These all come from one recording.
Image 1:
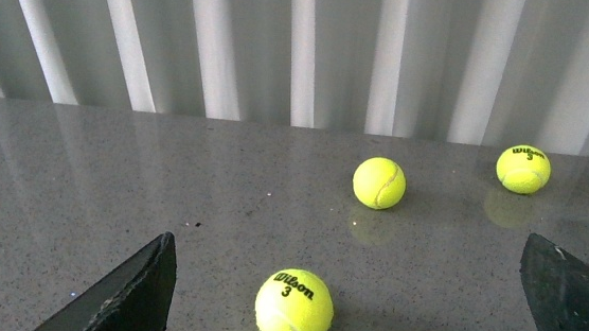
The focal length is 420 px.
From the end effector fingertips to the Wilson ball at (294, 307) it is 261 mm.
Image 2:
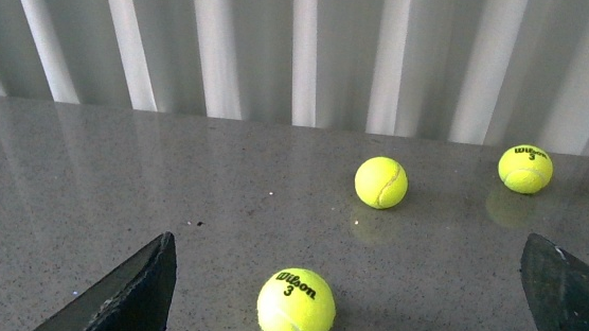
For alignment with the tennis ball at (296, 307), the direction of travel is left.
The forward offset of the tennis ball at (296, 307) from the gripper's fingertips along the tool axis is 160 mm.
